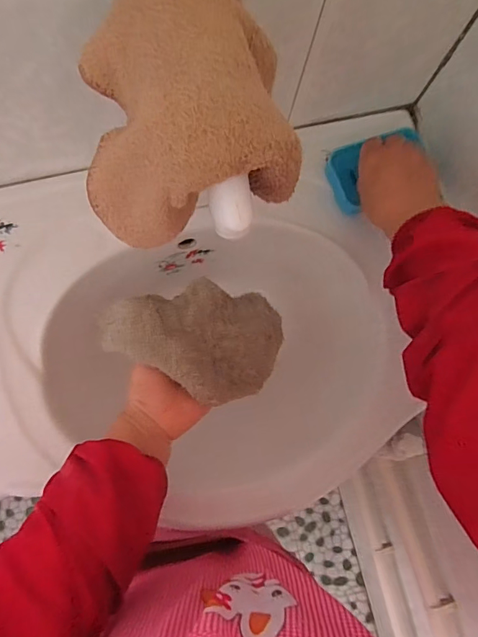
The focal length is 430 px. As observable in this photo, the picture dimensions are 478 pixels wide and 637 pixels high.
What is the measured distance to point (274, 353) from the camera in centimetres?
45.6

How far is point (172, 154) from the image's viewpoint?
0.698 ft

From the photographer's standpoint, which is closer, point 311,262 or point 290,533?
point 311,262

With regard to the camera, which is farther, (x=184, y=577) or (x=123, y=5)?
(x=184, y=577)

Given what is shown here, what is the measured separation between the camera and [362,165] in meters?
0.447

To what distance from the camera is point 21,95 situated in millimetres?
362

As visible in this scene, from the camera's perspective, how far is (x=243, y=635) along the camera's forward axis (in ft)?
0.811

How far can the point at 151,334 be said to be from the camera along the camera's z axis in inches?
15.02

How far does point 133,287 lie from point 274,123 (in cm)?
36.4

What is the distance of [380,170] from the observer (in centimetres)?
43.3

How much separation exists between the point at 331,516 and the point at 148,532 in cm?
102.7

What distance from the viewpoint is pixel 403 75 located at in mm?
498

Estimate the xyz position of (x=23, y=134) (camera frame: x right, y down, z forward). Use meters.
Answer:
(-0.217, -0.185, 0.406)

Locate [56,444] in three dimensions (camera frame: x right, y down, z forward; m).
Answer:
(-0.198, 0.136, 0.439)

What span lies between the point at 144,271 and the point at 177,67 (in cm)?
34.2

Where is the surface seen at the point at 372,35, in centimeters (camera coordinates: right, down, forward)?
(12.3, -26.9, 42.2)

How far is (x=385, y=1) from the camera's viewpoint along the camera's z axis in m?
0.386

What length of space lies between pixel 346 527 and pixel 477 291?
1094 millimetres

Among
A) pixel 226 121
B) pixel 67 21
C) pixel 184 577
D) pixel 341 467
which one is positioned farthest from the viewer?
pixel 341 467

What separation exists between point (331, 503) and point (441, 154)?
1010 mm

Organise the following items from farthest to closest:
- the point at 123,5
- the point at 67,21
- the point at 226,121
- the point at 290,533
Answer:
1. the point at 290,533
2. the point at 67,21
3. the point at 123,5
4. the point at 226,121

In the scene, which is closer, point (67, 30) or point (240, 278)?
point (67, 30)

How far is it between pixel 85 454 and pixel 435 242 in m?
0.328
